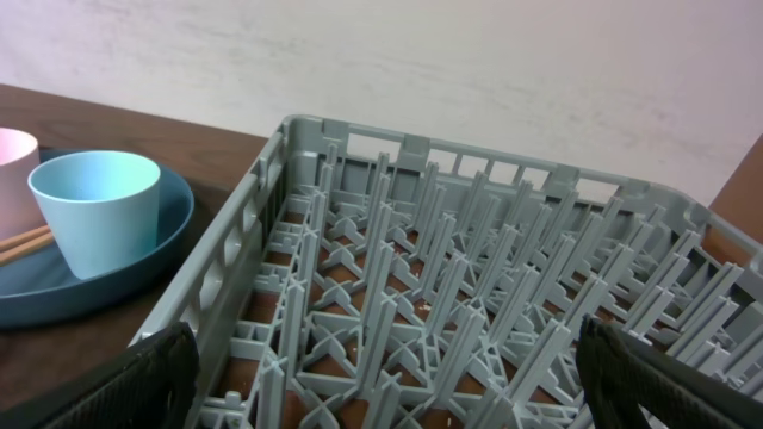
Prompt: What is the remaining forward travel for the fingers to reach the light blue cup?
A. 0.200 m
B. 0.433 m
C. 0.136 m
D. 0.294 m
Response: A

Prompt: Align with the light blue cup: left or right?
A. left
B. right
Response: A

